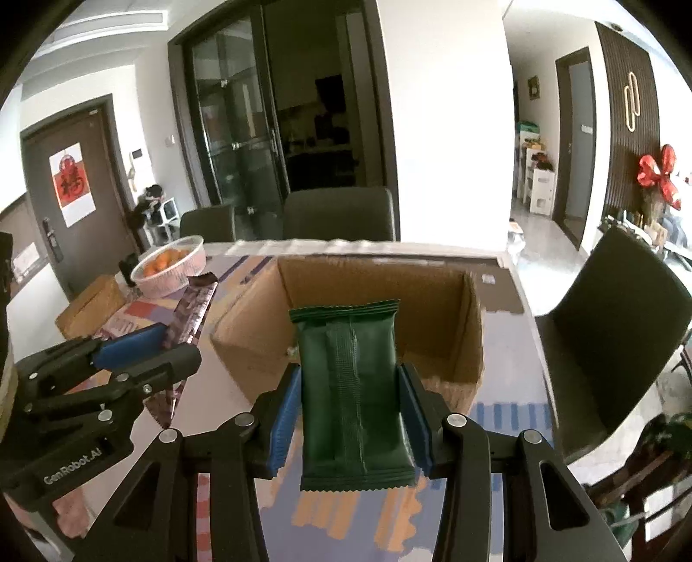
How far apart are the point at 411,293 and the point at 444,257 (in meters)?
0.34

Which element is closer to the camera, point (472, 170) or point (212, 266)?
point (212, 266)

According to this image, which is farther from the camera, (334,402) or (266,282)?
(266,282)

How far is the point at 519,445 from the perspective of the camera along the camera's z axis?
0.06 meters

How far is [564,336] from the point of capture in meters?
0.57

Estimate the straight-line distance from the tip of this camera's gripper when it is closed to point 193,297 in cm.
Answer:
10.2

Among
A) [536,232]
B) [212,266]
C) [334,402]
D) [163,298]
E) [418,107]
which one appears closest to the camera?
[334,402]

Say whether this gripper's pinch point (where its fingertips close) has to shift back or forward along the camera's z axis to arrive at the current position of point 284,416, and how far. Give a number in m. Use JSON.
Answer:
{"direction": "back", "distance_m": 0.049}

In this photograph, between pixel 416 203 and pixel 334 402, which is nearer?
pixel 334 402

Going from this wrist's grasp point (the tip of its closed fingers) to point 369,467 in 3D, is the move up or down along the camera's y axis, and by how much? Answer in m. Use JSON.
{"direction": "down", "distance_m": 0.033}

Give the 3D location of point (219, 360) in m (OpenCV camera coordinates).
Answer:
(-0.219, 0.105, 0.400)

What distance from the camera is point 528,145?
256.9 centimetres

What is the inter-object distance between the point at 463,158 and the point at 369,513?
53.65 inches

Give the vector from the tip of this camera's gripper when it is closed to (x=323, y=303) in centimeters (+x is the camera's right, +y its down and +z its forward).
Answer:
(-3.6, -2.9, 21.3)

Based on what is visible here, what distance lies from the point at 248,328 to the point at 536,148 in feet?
12.96

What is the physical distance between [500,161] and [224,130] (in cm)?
176.4

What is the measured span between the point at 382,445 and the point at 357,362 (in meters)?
0.04

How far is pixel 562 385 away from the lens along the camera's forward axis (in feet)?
1.56

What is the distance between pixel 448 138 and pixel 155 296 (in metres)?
1.34

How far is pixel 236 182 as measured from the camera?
1.73 metres

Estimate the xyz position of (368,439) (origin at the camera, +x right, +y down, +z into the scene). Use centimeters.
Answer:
(0.8, 5.9, 10.0)

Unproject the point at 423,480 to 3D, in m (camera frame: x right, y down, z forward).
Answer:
(0.077, 0.192, 0.225)

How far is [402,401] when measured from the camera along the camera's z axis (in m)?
0.10

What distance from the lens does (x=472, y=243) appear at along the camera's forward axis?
1.33m

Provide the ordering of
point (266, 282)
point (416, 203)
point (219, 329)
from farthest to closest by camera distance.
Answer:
point (416, 203) > point (266, 282) > point (219, 329)

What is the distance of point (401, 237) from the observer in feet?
4.75

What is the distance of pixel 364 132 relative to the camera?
1.33 meters
